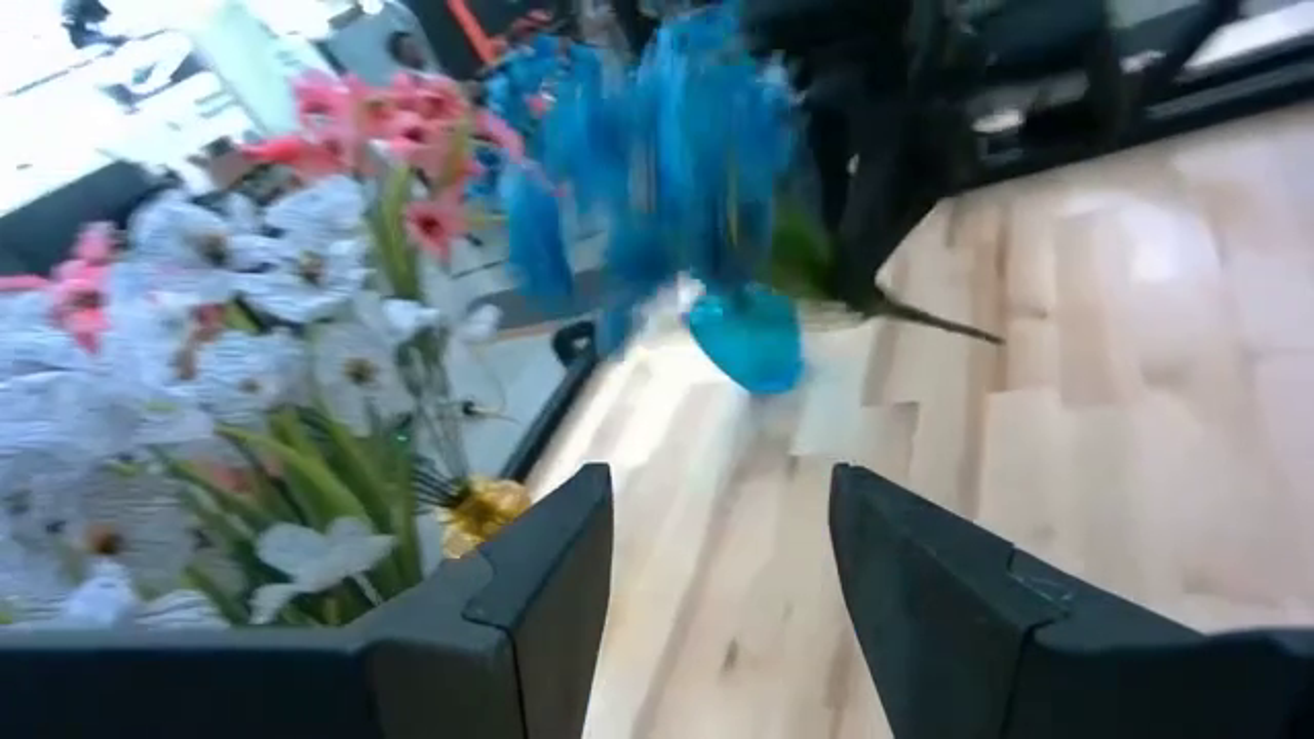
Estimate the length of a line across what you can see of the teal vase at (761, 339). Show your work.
Actual size ≈ 7.9 cm
Edges: (703, 349), (799, 333)
Apparent size = √((799 − 703)² + (349 − 333)²) = 97 px
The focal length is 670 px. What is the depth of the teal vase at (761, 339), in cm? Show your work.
Distance = focal length × actual size / apparent size = 670 × 7.9 / 97 = 54.6 cm
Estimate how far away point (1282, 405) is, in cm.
33.7
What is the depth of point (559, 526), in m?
0.081
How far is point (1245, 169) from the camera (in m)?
0.476
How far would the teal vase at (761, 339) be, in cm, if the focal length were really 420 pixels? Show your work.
Distance = focal length × actual size / apparent size = 420 × 7.9 / 97 = 34.2 cm
